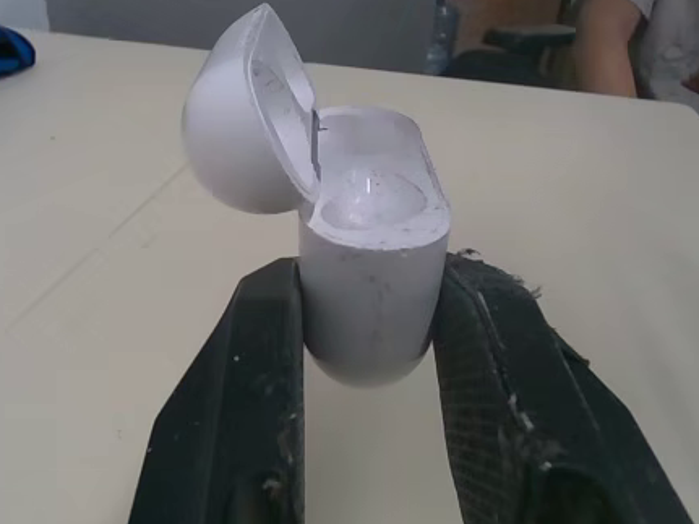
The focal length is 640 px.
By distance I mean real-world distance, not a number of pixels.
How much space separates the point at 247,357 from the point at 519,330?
0.101ft

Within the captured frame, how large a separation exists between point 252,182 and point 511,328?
1.46 inches

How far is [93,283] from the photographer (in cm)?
28.4

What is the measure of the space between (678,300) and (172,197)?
267mm

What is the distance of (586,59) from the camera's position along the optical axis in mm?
937

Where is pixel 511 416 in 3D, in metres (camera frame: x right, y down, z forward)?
(0.016, 0.015, 0.064)

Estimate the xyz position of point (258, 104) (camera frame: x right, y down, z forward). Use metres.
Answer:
(-0.012, -0.020, 0.078)

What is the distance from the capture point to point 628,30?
94.3 cm

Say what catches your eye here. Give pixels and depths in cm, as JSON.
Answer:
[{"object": "open-lidded case", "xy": [368, 214], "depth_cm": 8.3}]

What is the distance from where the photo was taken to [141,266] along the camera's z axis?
0.980 feet

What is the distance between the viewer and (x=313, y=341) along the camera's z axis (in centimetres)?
9.0

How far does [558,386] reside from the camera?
0.07 meters

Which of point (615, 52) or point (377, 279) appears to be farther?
point (615, 52)

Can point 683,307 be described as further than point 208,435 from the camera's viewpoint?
Yes

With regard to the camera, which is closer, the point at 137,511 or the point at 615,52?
the point at 137,511

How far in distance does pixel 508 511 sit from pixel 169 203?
0.32 meters

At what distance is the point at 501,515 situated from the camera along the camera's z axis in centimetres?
6.8

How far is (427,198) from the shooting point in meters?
0.09
